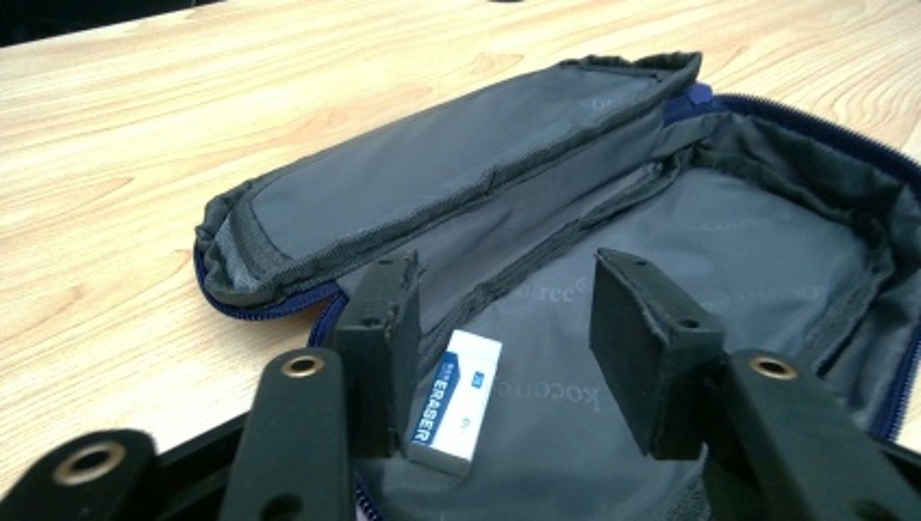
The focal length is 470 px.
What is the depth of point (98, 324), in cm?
18.2
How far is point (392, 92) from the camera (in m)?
0.275
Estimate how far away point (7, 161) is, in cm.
24.0
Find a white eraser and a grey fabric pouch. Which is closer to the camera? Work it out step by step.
White eraser: pixel (446, 433), depth ≈ 13.6 cm
Grey fabric pouch: pixel (594, 157), depth ≈ 18.5 cm
Comparison: 13.6 < 18.5
Answer: white eraser
